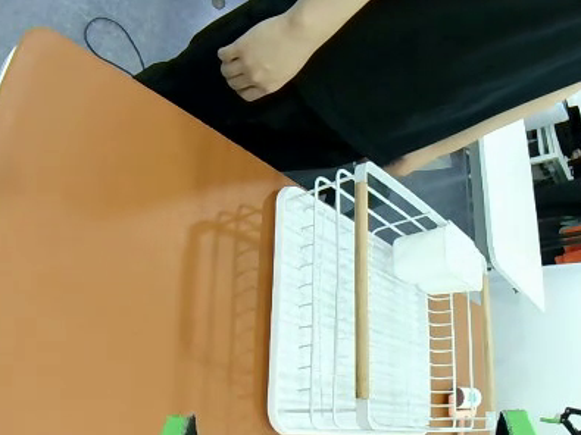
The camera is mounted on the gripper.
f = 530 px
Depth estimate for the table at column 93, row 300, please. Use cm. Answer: 43.2 cm
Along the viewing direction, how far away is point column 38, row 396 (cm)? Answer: 36.8 cm
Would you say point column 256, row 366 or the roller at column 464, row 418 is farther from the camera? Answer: the roller at column 464, row 418
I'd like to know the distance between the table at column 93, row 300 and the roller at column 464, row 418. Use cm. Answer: 73.6 cm
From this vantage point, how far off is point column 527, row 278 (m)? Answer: 1.627 m
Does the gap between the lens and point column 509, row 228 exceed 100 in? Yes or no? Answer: no
